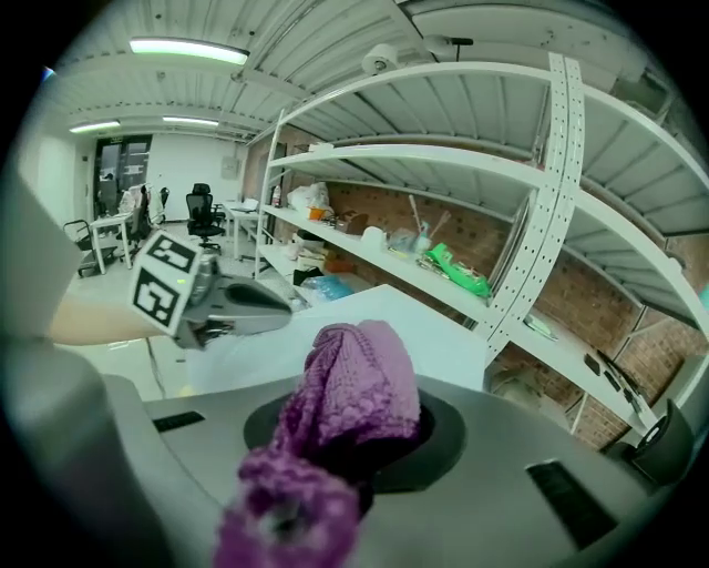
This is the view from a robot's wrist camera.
(1) What is the distance between the camera and the spot at (338, 203)?
1) 2.9 m 2) 1.7 m
Solution: 2)
(2) If I drew a straight line from the spot at (435, 281) to the spot at (320, 230), how long would it be?
1) 0.6 m 2) 1.3 m
Solution: 1)
(3) Between the spot at (444, 236) and the spot at (338, 203), what's the distance?
1) 0.2 m 2) 1.1 m 3) 0.5 m 4) 0.1 m
Solution: 2)
(4) Which one is less deep in the scene, the spot at (342, 252) or the spot at (320, 230)?
1) the spot at (320, 230) 2) the spot at (342, 252)
Solution: 1)
